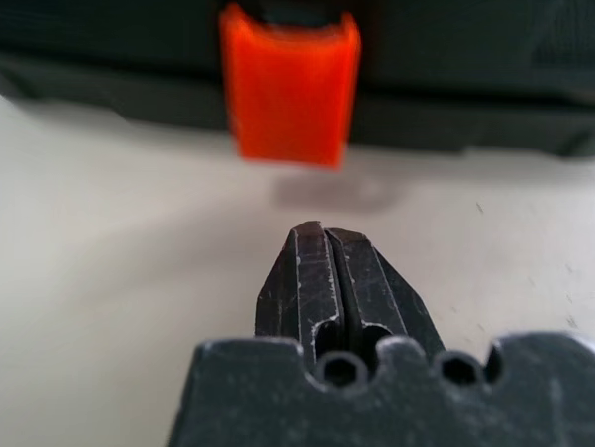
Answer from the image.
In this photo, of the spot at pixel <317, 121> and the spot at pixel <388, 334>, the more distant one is the spot at pixel <317, 121>.
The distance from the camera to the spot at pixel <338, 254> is 0.078 m.
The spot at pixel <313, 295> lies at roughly 0.066 m from the camera.
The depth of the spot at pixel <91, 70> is 0.113 m.
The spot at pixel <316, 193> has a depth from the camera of 0.121 m.
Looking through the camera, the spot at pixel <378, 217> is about 0.118 m away.
